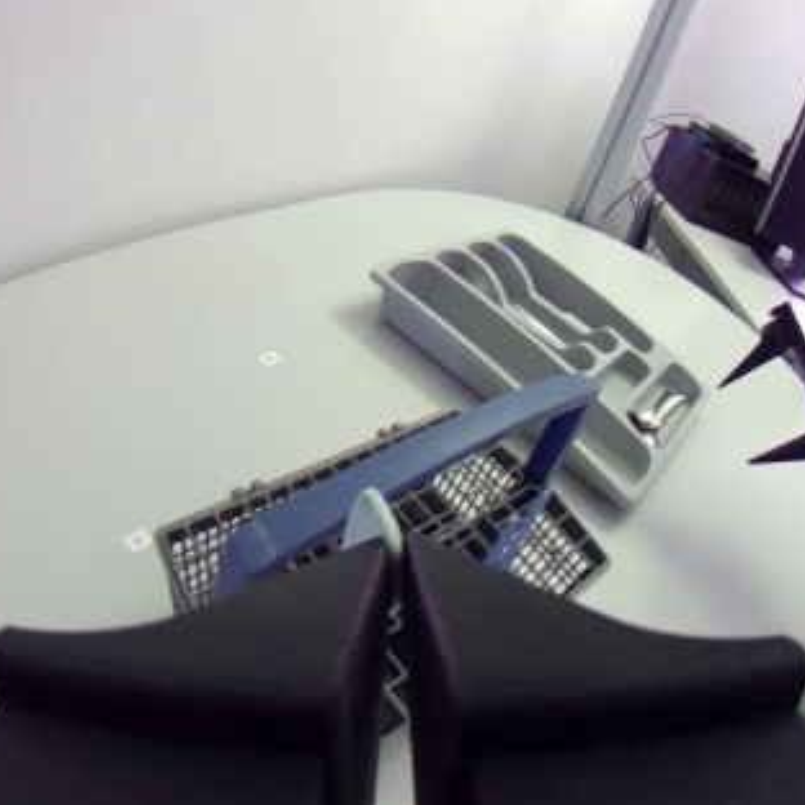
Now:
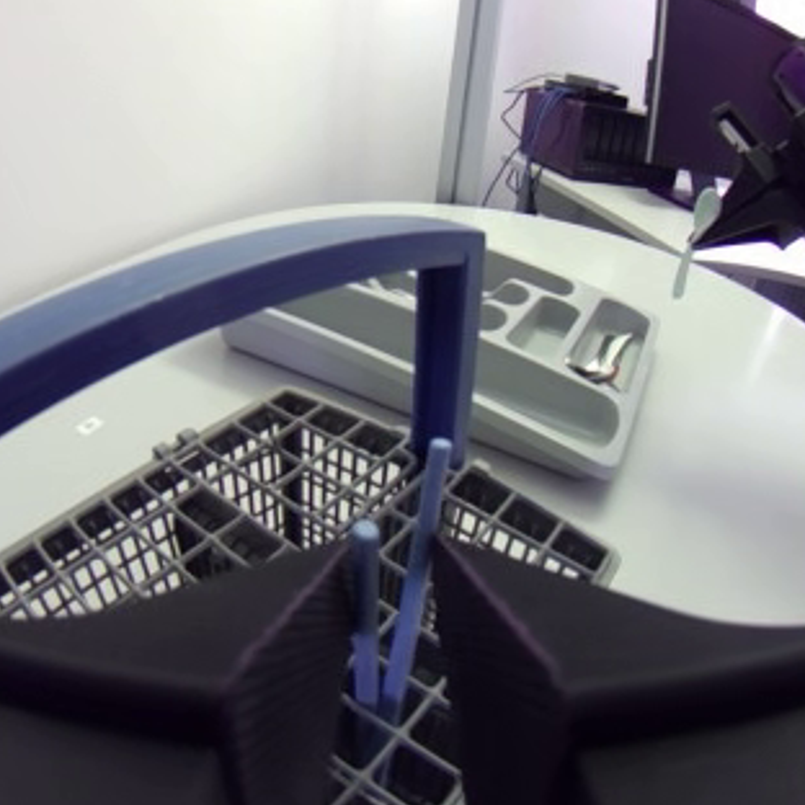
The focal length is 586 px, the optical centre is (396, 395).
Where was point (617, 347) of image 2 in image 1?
[671, 404]
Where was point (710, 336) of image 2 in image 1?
[748, 415]
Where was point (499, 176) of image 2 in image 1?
[626, 194]
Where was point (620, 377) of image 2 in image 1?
[663, 432]
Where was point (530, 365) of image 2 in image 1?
[600, 407]
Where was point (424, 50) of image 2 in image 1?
[591, 68]
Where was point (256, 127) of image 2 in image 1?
[431, 112]
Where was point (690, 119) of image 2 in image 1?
[804, 207]
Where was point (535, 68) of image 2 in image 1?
[687, 106]
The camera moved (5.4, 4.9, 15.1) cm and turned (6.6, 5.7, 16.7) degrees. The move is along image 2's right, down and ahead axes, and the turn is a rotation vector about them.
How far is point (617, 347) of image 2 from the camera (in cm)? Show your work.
In image 1: (671, 404)
Lens distortion: too large to triangulate
Depth ≈ 54.8 cm
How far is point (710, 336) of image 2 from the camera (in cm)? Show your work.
In image 1: (748, 415)
Lens distortion: too large to triangulate
Depth ≈ 62.3 cm
